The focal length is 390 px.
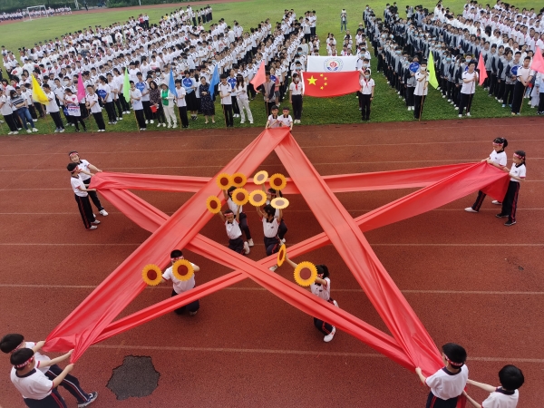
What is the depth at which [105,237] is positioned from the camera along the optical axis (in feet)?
22.2

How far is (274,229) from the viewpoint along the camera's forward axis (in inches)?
211

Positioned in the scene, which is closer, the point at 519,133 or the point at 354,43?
the point at 519,133

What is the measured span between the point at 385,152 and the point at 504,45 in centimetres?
671

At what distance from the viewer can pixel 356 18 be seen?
2367cm

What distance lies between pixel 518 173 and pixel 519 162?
0.53 feet

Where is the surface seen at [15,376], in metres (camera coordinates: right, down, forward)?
(-2.14, 1.44, 3.25)

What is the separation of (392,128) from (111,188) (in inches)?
277

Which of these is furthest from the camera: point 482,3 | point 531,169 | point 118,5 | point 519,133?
point 118,5

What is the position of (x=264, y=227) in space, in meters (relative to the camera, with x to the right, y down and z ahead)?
(-0.11, 0.32, 5.41)

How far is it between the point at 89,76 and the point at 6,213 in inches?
253

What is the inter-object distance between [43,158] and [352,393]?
32.2 feet

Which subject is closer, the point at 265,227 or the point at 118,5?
the point at 265,227

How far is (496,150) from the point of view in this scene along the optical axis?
5.92 metres

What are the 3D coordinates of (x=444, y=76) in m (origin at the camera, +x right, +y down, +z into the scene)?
(4.91, -3.62, 11.06)

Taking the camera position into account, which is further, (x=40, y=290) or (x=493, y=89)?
(x=493, y=89)

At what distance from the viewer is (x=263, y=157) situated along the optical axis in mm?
6605

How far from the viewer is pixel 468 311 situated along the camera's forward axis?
4.73 metres

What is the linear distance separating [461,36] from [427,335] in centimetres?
1362

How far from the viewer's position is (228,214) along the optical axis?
533 cm

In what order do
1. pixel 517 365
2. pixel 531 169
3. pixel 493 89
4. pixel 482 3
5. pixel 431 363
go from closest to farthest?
pixel 431 363 < pixel 517 365 < pixel 531 169 < pixel 493 89 < pixel 482 3

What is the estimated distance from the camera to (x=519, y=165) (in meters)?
5.70

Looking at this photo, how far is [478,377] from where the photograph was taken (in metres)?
4.01
